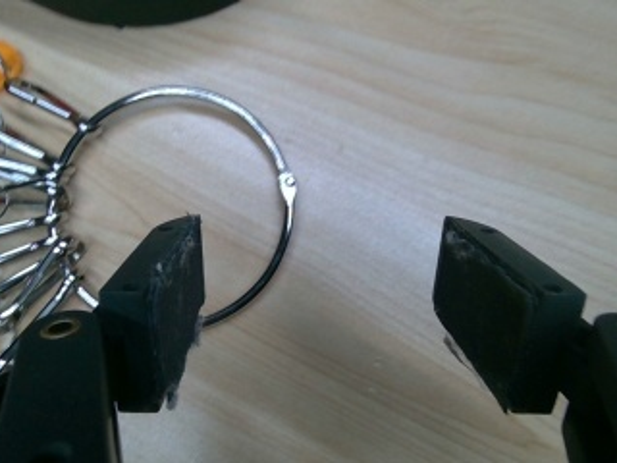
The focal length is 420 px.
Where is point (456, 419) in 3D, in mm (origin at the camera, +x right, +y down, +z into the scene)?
(48, 61, 139)

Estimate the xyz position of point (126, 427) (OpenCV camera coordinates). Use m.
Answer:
(-0.057, 0.062, 0.128)

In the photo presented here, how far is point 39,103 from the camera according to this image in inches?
5.94

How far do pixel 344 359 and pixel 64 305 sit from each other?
0.095 meters

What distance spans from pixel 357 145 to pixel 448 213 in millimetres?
42

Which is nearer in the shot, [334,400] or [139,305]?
[139,305]

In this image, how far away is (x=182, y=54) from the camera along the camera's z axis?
0.164 m

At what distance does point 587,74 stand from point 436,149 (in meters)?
0.077

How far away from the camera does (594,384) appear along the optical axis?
6.5 cm

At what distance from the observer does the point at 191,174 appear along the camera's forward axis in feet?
0.501

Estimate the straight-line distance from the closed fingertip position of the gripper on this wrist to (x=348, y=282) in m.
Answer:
0.037

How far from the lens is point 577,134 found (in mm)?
171

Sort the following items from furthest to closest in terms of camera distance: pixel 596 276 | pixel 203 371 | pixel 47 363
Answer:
pixel 596 276
pixel 203 371
pixel 47 363

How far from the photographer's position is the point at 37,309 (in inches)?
5.26

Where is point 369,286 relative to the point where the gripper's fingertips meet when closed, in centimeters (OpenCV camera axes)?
(1.8, 1.3, 3.4)

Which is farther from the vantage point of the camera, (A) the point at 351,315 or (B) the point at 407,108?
(B) the point at 407,108

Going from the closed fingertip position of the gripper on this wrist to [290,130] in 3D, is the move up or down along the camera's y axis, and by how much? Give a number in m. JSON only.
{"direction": "up", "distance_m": 0.045}

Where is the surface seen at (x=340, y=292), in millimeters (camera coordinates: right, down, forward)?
(11, 21, 146)

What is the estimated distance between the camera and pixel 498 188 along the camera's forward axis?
0.162 metres

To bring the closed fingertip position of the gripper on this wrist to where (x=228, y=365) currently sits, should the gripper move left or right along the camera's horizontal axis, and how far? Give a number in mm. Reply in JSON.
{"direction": "left", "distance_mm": 29}

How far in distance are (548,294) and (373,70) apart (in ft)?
0.415

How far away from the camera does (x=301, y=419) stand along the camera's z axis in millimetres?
134

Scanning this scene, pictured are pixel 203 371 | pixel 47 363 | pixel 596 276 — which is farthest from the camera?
pixel 596 276

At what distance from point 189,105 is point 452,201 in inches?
4.17

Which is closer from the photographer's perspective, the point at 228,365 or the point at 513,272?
the point at 513,272

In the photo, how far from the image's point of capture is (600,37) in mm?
186

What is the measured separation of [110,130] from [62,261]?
0.052 m
